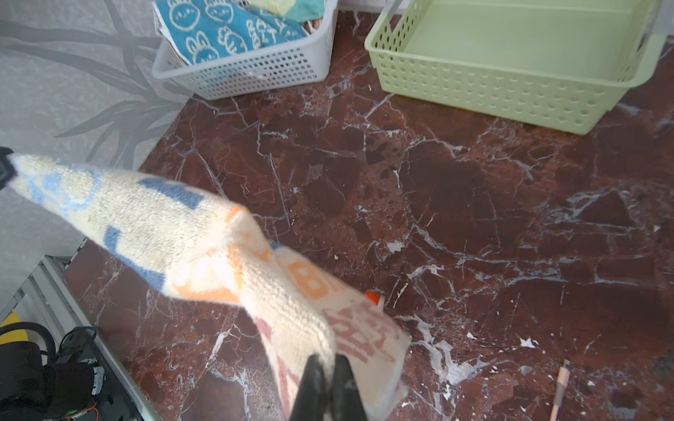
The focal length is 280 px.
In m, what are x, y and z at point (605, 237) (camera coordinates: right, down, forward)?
(0.275, 0.026, 0.304)

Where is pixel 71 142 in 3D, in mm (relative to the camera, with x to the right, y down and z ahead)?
(-532, -128, 536)

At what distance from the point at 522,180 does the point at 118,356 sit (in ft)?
2.017

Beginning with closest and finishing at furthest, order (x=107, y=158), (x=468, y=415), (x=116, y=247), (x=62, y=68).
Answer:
(x=116, y=247) < (x=468, y=415) < (x=62, y=68) < (x=107, y=158)

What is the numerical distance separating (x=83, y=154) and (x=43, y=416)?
0.449 meters

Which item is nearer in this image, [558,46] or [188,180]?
[558,46]

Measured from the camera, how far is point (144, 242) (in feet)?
0.484

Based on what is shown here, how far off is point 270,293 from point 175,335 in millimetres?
396

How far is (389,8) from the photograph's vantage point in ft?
1.323

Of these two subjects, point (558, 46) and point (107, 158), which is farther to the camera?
point (107, 158)

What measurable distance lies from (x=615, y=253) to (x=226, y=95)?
623 mm

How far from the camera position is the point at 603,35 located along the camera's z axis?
37.4cm

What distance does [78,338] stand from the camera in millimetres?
443

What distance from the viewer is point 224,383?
1.181ft

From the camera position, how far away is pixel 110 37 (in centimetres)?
52.7

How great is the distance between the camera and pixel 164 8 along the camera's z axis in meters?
0.464

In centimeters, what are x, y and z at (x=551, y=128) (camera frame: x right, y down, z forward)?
(26.1, -9.4, 35.5)

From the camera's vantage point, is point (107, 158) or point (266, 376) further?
point (107, 158)

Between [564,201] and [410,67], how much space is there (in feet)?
0.772

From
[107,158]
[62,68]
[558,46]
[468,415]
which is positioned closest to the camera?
[468,415]

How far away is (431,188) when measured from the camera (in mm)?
375

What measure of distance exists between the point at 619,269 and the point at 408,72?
12.13 inches

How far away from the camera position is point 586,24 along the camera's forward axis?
38.5 centimetres
